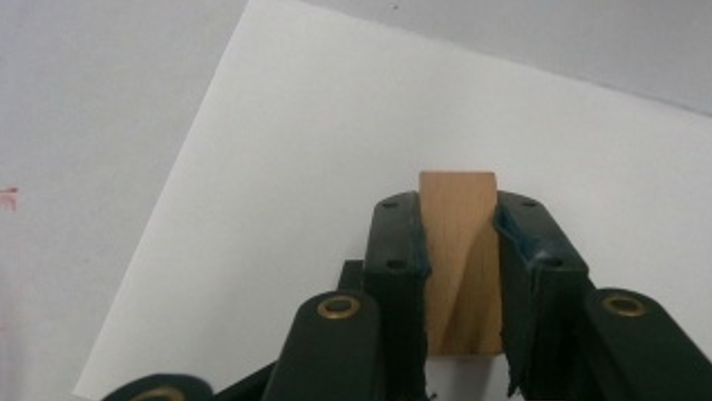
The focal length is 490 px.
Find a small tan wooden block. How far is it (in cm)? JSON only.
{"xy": [457, 193], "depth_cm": 9.9}
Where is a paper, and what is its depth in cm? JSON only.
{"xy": [348, 104], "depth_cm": 12.5}
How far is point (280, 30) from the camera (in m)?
0.129
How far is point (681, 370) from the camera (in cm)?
6.2
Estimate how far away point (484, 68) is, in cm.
12.8
